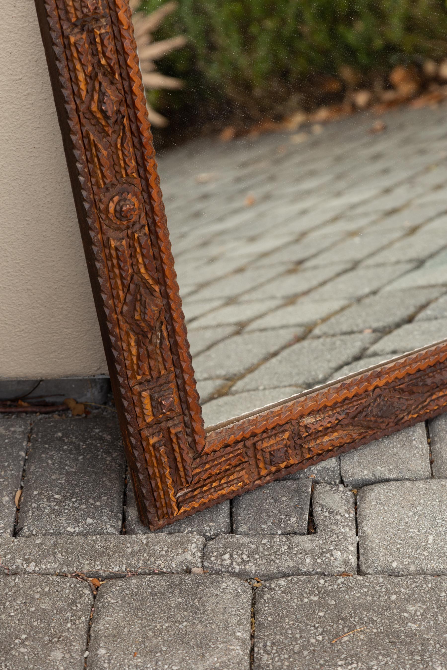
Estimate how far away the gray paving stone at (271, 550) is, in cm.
188.6
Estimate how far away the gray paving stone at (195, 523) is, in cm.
194.5
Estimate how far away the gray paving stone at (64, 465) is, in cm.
201.5
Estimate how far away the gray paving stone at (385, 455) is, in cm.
201.5
